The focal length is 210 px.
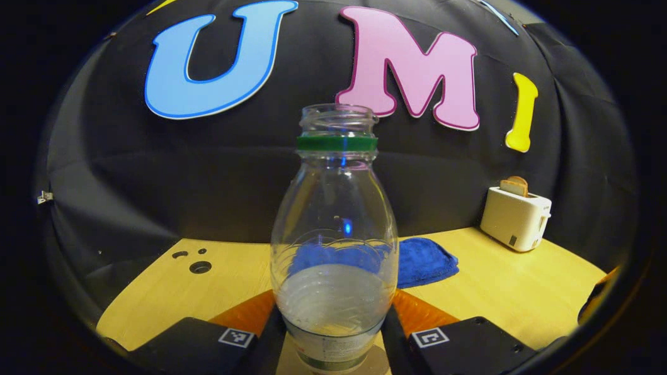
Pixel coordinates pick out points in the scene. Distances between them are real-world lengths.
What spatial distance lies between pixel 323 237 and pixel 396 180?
0.34 m

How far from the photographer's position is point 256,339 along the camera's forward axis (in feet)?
0.17

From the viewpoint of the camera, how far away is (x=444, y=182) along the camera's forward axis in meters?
0.40

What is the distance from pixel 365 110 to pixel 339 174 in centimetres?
3.1

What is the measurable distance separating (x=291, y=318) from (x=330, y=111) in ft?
0.33

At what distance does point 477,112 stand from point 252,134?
0.47 m

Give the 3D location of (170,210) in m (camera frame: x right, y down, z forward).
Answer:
(-0.354, 0.053, 0.330)

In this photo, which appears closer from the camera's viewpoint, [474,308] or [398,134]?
[474,308]

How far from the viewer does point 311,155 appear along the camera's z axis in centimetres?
7.5

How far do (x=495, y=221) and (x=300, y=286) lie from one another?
584mm

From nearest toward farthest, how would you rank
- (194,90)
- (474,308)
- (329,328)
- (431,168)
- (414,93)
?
1. (329,328)
2. (474,308)
3. (194,90)
4. (414,93)
5. (431,168)

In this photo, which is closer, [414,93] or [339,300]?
[339,300]

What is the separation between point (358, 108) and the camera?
7.2 centimetres

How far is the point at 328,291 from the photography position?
0.226 feet

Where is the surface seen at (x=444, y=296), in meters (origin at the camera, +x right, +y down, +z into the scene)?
(0.175, 0.191, 0.236)

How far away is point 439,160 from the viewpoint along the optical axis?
0.38 metres

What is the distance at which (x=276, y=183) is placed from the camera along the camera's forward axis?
0.35m

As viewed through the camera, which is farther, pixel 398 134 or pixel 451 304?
pixel 398 134

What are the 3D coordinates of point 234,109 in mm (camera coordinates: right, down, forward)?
(-162, -149, 282)

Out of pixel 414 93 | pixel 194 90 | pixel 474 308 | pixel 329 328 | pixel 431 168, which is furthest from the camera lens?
pixel 431 168

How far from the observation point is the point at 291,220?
2.91 inches

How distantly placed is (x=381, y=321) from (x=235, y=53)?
0.42 m

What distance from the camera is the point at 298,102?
298mm
